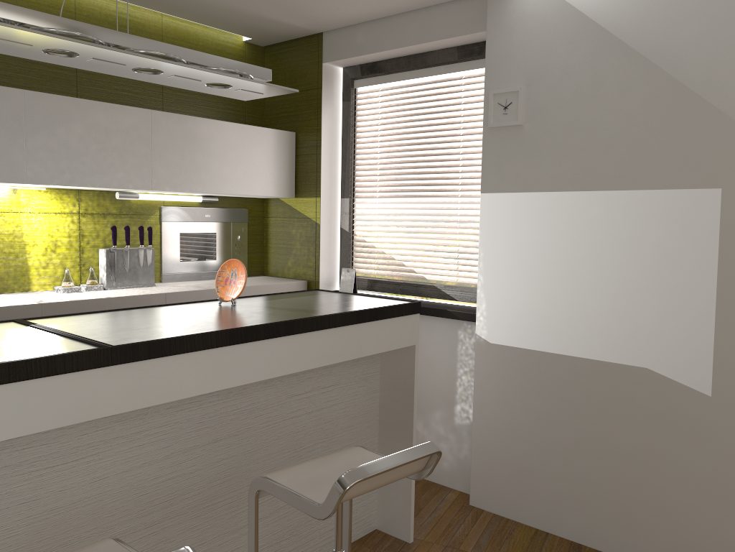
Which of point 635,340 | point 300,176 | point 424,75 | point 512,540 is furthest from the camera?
point 300,176

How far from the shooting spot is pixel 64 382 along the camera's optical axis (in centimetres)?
168

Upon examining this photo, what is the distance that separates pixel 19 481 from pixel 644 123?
265 centimetres

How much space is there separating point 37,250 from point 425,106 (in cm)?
230

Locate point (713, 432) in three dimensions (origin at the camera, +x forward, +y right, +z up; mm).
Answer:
(2598, 1413, -637)

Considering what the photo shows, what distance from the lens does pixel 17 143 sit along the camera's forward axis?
9.60 feet

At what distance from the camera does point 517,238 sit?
10.2 ft

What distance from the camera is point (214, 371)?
2049 millimetres

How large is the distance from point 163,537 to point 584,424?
1.88m

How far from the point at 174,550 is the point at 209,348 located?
33.4 inches

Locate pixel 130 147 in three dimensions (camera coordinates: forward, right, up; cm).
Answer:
(335, -124, 67)

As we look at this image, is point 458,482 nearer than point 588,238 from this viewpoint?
No

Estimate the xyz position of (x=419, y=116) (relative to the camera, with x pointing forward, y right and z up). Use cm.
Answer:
(1255, 103, 313)

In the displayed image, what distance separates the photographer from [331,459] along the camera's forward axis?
6.62ft

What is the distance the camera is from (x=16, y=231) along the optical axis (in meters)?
3.26

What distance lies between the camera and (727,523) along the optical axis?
258cm

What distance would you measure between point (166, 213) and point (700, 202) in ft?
9.50

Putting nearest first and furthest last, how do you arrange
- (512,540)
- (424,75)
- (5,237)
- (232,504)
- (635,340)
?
1. (232,504)
2. (635,340)
3. (512,540)
4. (5,237)
5. (424,75)

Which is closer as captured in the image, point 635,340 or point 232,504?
point 232,504

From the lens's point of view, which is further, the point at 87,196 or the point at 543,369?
the point at 87,196

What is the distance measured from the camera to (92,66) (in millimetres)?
2106

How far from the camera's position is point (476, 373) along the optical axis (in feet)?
10.9

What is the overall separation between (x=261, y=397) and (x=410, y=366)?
0.75 meters
